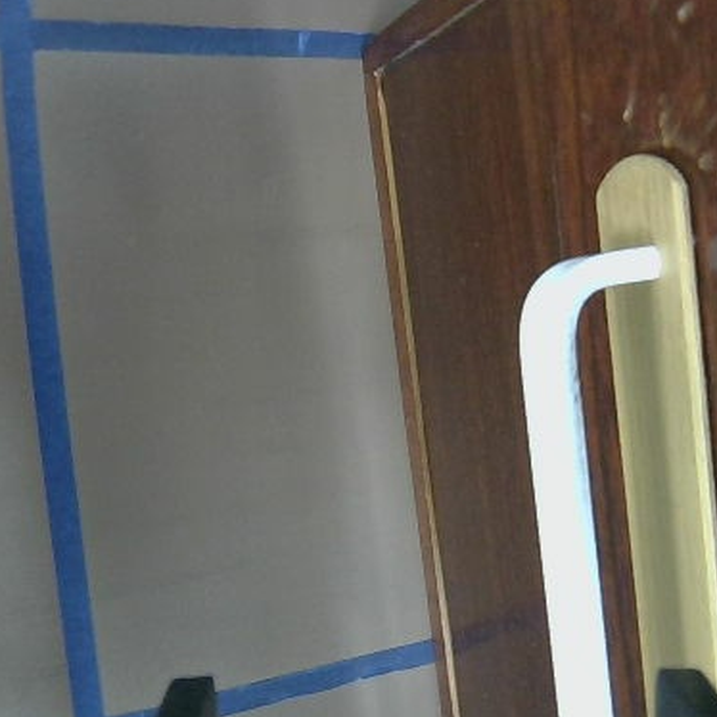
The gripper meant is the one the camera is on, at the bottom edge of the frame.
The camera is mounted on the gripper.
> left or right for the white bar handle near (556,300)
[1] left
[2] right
2
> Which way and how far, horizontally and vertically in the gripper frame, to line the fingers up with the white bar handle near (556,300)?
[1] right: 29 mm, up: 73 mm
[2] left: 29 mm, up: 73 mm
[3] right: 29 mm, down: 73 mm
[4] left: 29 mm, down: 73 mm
1
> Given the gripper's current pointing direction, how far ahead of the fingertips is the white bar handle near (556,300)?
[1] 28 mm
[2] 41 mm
2
